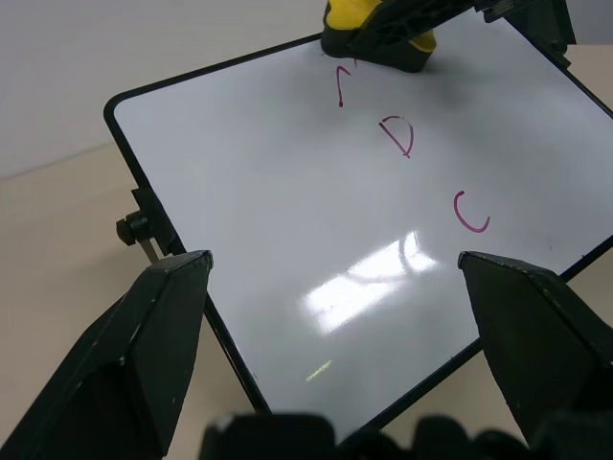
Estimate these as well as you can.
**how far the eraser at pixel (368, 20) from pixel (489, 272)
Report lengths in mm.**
roughly 174 millimetres

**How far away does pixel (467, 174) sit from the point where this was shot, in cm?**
Close to 20.6 centimetres.

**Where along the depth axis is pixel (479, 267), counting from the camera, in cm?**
9.8 centimetres, roughly.

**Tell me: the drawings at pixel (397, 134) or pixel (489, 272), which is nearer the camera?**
Pixel (489, 272), I think.

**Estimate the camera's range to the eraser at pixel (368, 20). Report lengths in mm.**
That's 208 millimetres.

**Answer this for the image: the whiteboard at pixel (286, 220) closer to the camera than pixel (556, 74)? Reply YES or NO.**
YES

